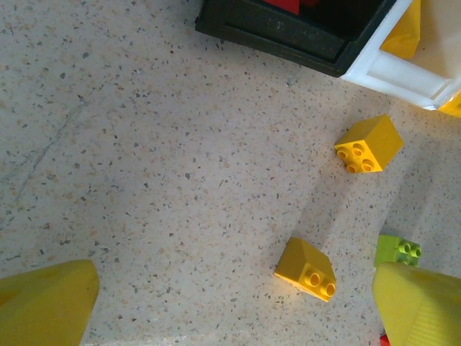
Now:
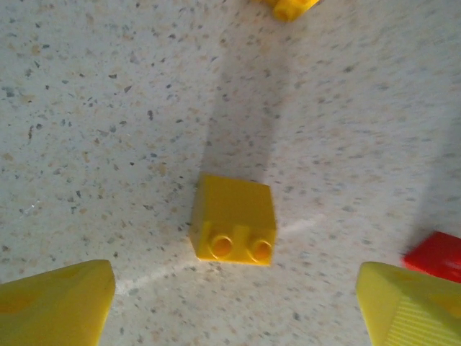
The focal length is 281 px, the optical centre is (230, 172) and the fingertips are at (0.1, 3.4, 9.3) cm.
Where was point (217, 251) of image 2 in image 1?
[312, 281]
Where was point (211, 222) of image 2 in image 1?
[309, 263]
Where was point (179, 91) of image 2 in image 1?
[294, 188]
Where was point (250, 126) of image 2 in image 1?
[320, 220]
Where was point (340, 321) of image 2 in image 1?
out of view
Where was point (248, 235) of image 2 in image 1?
[324, 279]
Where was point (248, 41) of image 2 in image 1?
[330, 175]
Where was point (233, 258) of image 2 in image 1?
[314, 290]
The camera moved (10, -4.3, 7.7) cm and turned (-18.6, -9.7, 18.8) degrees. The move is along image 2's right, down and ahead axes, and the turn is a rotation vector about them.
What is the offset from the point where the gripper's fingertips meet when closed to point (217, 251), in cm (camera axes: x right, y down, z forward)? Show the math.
In image 1: (312, 281)
Lens distortion: small
With the camera's turn undone = (312, 281) rotated by (18.6, 9.7, -18.8) degrees = (377, 150)
Shift in x = 377 − 217 = 160 px
Pixels from centre = 377 − 230 = 147 px
Depth = (focal length × move right − pixels from centre × move ahead) / shift = (281 × 10 − 147 × 7.7) / 160 = (2810 − 1131.9) / 160 = 1678.1 / 160 = 10.5 cm
Right of the camera = (x − centre x) × depth / focal length = (217 − 230) × 10.5 / 281 = -0.5 cm
Down from the camera = (y − centre y) × depth / focal length = (251 − 172) × 10.5 / 281 = 3.0 cm
From the fingertips = (right, down, depth) − fingertips = (-0.5, 3.0, 10.5) − (0.1, 3.4, 9.3) = (-0.6, -0.4, 1.2) cm
Is that point where the fingertips would close? maybe
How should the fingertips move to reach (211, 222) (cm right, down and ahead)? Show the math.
In image 1: (309, 263)
Lens distortion: small
With the camera's turn undone = (309, 263) rotated by (18.6, 9.7, -18.8) degrees = (371, 134)
Shift in x = 371 − 211 = 160 px
Pixels from centre = 371 − 230 = 141 px
Depth = (focal length × move right − pixels from centre × move ahead) / shift = (281 × 10 − 141 × 7.7) / 160 = (2810 − 1085.7) / 160 = 1724.3 / 160 = 10.8 cm
Right of the camera = (x − centre x) × depth / focal length = (211 − 230) × 10.8 / 281 = -0.7 cm
Down from the camera = (y − centre y) × depth / focal length = (222 − 172) × 10.8 / 281 = 1.9 cm
From the fingertips = (right, down, depth) − fingertips = (-0.7, 1.9, 10.8) − (0.1, 3.4, 9.3) = (-0.8, -1.5, 1.5) cm
Is that point where the fingertips would close? no
